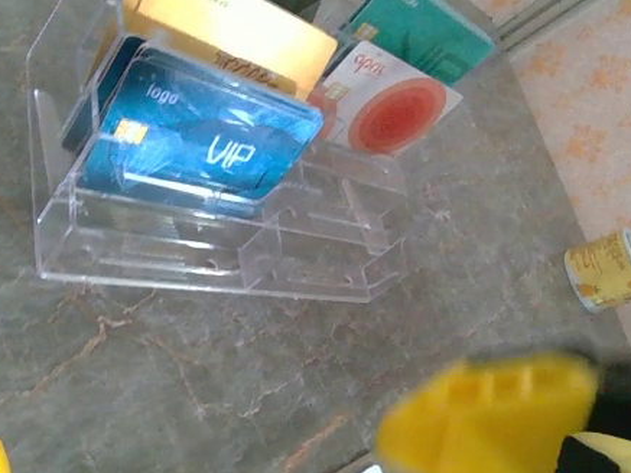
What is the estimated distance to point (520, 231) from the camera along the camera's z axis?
574mm

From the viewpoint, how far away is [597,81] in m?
0.798

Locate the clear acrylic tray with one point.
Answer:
[64, 240]

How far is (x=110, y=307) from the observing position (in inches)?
8.56

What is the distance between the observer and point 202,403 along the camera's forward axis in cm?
23.1

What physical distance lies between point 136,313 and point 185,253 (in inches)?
1.59

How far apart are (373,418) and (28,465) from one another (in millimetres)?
181

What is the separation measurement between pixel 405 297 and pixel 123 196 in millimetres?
214

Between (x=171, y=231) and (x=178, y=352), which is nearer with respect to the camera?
(x=178, y=352)

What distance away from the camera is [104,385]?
20.3 centimetres

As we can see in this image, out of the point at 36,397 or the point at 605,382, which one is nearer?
the point at 605,382

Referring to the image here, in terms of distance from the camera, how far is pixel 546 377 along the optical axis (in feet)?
0.563

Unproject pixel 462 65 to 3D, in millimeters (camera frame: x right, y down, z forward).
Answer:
(76, -88, 303)

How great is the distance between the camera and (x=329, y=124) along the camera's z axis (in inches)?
10.77

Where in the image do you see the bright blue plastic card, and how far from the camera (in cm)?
[199, 146], 21.5 cm

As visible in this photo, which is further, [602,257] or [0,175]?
[602,257]

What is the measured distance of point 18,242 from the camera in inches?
7.91

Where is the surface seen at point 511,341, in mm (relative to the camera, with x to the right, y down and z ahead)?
(155, 84, 461)
